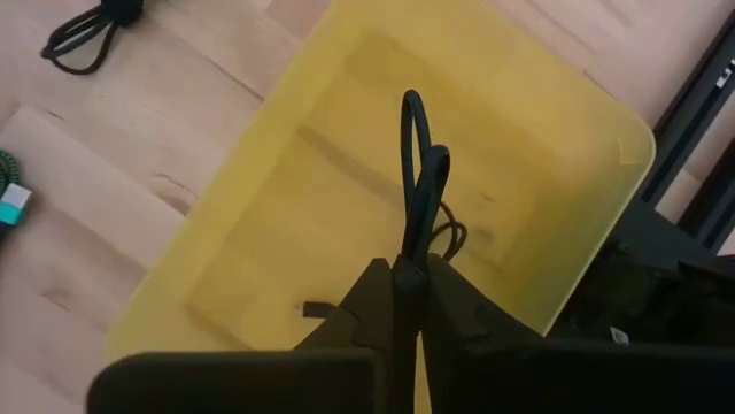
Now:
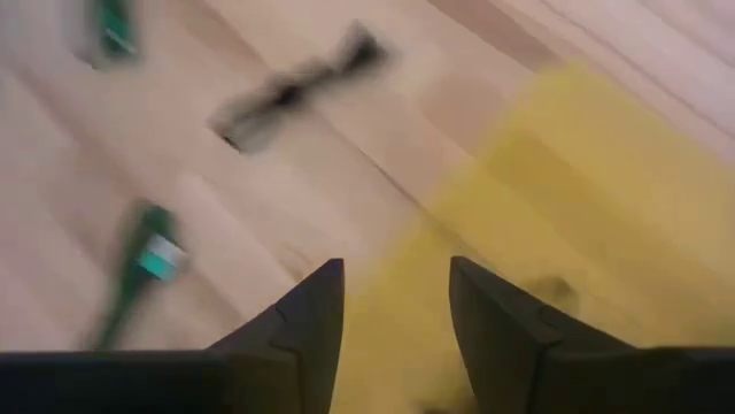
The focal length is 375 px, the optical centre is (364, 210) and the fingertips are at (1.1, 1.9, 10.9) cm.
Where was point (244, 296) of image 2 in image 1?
[118, 231]
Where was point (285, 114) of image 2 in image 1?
[119, 26]
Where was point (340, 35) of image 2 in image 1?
out of view
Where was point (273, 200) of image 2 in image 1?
[127, 125]
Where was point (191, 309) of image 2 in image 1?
[61, 251]
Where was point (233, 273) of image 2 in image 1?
[99, 206]
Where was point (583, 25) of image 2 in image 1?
out of view
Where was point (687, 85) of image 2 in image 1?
out of view
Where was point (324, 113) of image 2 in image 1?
[165, 23]
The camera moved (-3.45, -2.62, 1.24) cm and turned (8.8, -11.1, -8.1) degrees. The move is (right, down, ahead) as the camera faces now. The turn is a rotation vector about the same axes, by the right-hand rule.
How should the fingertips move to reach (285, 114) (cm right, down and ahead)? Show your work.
Same point in image 1: (119, 26)
Lens distortion: small
Without the rotation = (119, 26) rotated by (-8.8, 11.1, 8.1) degrees = (243, 83)
Disparity in x = 243 - 285 = -42 px
Pixels from centre = 243 - 364 = -121 px
Depth = (focal length * move right - pixels from centre * move ahead) / disparity = (375 * (-3.45) - (-121) * 1.24) / (-42) = (-1293.75 - (-150.04)) / (-42) = -1143.71 / (-42) = 27.2 cm
Right of the camera = (x - centre x) * depth / focal length = (285 - 364) * 27.2 / 375 = -5.7 cm
Down from the camera = (y - centre y) * depth / focal length = (114 - 210) * 27.2 / 375 = -7.0 cm
From the fingertips = (right, down, depth) - fingertips = (-5.7, -7.0, 27.2) - (1.1, 1.9, 10.9) = (-6.8, -8.9, 16.3) cm
Between the fingers? no
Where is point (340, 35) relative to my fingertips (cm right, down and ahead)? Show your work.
Same point in image 1: out of view, so can't triangulate
Estimated depth ~ 26.9 cm
Right of the camera = (x - centre x) * depth / focal length = (340 - 364) * 26.9 / 375 = -1.7 cm
Down from the camera = (y - centre y) * depth / focal length = (35 - 210) * 26.9 / 375 = -12.6 cm
From the fingertips = (right, down, depth) - fingertips = (-1.7, -12.6, 26.9) - (1.1, 1.9, 10.9) = (-2.8, -14.5, 16.0) cm
Between the fingers? no
